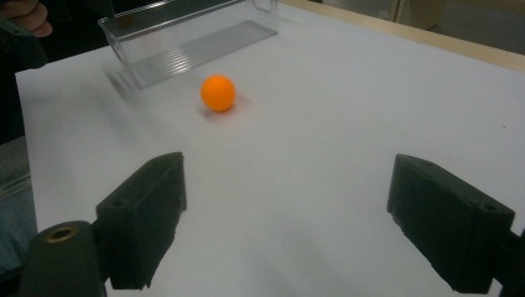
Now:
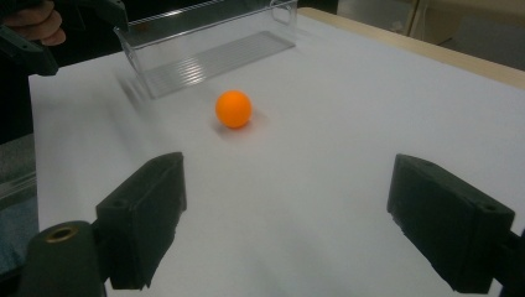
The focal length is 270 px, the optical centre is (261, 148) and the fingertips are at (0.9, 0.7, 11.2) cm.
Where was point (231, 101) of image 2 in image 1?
[215, 85]
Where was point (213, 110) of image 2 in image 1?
[199, 95]
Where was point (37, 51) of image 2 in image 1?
[29, 35]
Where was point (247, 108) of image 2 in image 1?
[231, 91]
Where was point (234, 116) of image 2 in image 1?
[219, 100]
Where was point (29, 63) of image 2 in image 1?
[20, 48]
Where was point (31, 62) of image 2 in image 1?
[23, 47]
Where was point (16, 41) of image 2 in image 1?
[7, 27]
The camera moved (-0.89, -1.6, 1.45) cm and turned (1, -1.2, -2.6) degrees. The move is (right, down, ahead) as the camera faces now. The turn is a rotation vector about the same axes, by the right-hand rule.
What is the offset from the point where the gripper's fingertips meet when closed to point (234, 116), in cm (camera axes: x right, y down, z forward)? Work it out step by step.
Match in image 1: (219, 100)
Lens distortion: small
Corrected for the turn = (219, 100) rotated by (-1, 1.2, 2.6) degrees = (227, 103)
Disparity in y = 103 - 116 = -13 px
Pixels from centre = 103 - 148 = -45 px
Depth = (focal length * move down - pixels from centre * move ahead) / disparity = (270 * (-1.6) - (-45) * 1.45) / (-13) = (-432 - (-65.25)) / (-13) = -366.75 / (-13) = 28.2 cm
Right of the camera = (x - centre x) * depth / focal length = (234 - 261) * 28.2 / 270 = -2.8 cm
Down from the camera = (y - centre y) * depth / focal length = (116 - 148) * 28.2 / 270 = -3.3 cm
From the fingertips = (right, down, depth) - fingertips = (-2.8, -3.3, 28.2) - (0.9, 0.7, 11.2) = (-3.7, -4.0, 17.0) cm
Between the fingers? no
